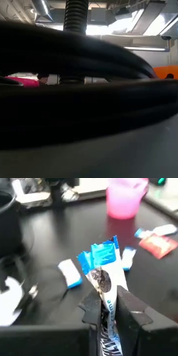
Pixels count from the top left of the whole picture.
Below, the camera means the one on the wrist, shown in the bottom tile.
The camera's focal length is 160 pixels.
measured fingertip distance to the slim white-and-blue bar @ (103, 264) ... 1.0 inches
